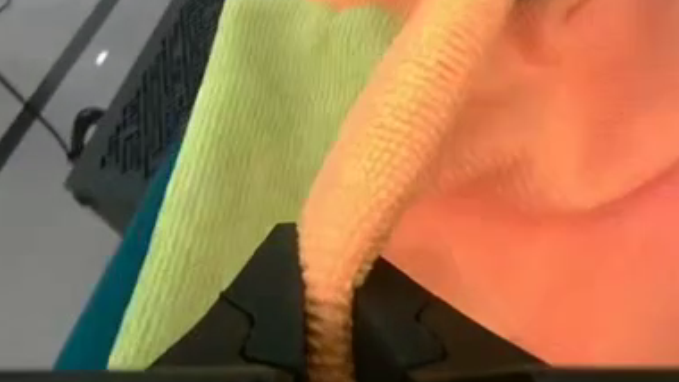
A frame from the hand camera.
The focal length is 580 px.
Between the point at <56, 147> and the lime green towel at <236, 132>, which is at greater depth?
the point at <56, 147>
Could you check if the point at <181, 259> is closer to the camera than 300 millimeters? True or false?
true
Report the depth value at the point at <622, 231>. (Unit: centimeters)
18.0 centimeters
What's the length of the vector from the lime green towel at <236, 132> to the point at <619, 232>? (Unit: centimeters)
11.5 centimeters
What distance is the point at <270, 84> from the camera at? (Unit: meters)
0.184 meters
